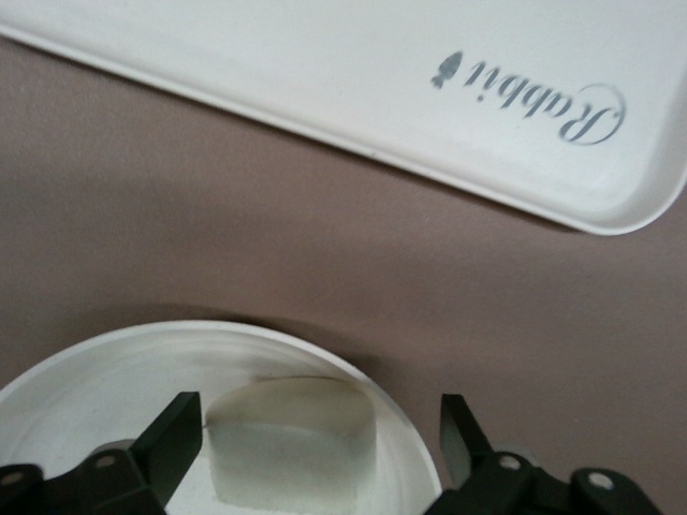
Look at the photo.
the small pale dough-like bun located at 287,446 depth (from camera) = 14.4 cm
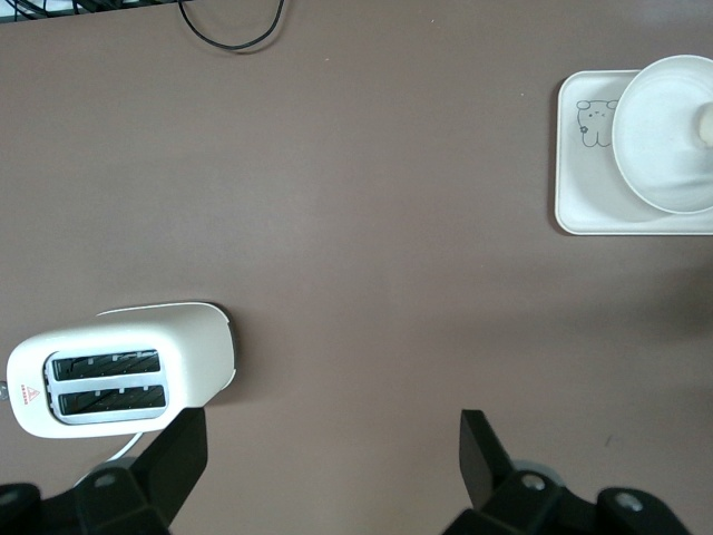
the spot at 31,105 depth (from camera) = 62.3 cm
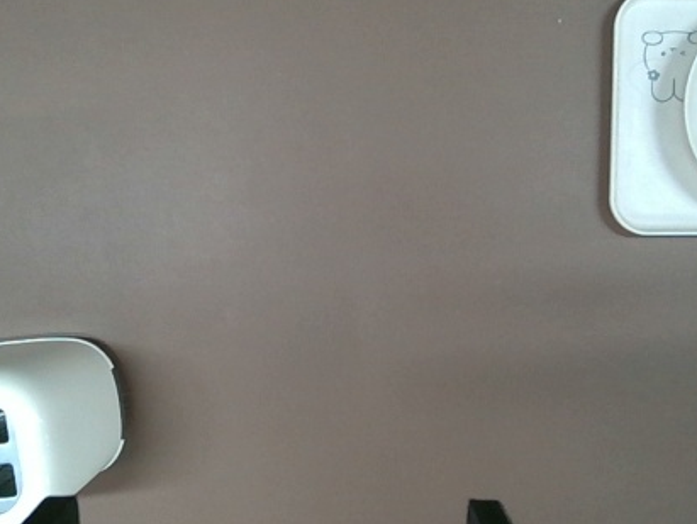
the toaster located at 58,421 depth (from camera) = 48.6 cm
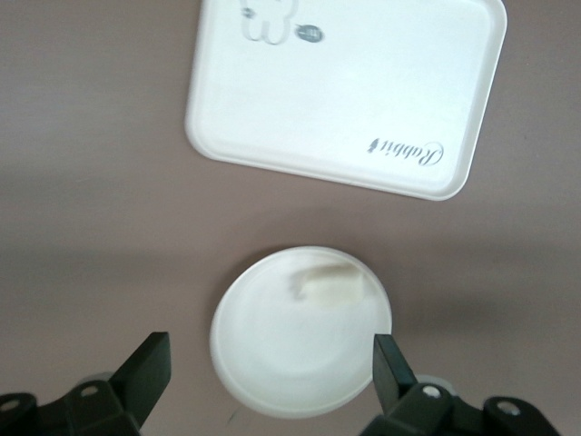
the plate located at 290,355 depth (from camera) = 40.9 cm
